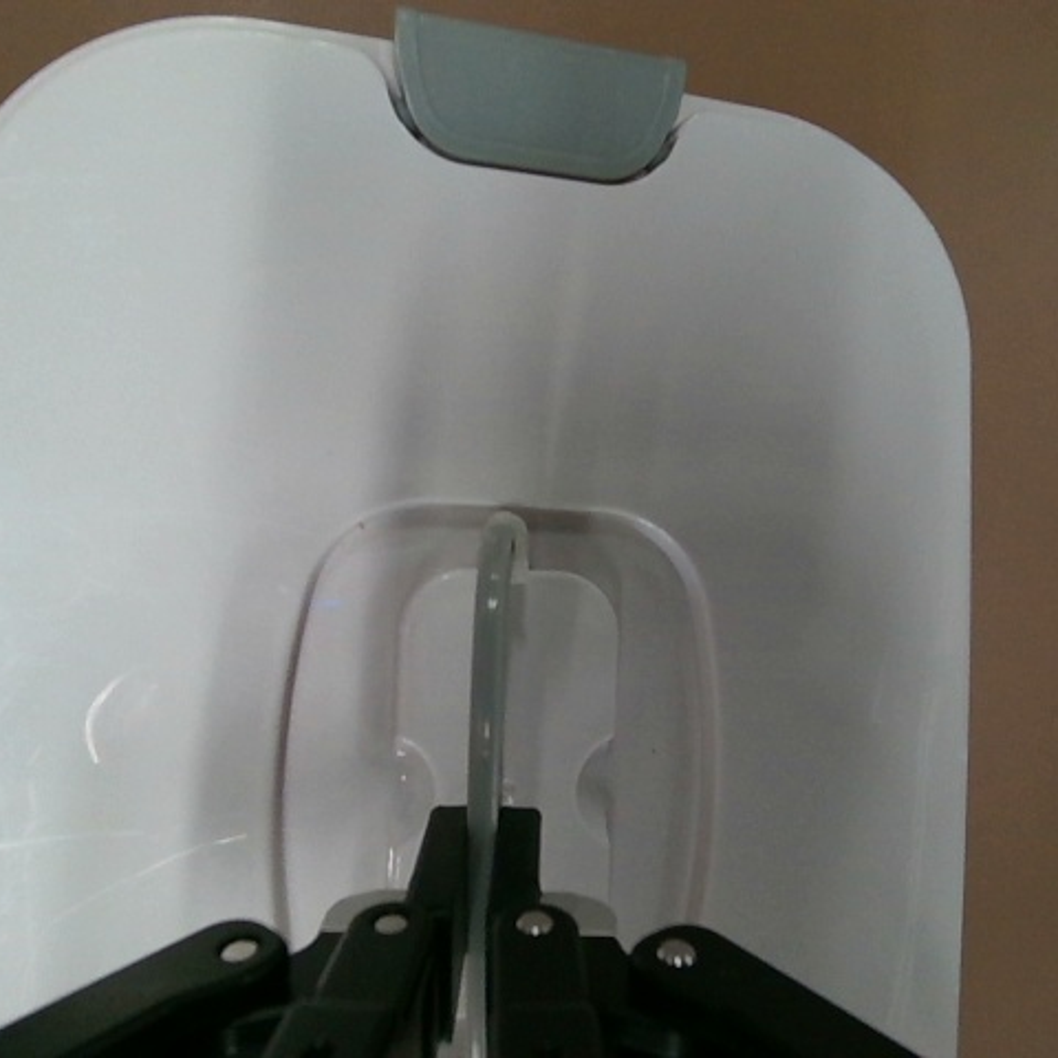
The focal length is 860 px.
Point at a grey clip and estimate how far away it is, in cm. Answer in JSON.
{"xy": [497, 98], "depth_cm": 18.6}
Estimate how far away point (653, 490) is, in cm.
20.1
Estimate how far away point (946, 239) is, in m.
0.376
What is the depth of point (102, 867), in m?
0.168
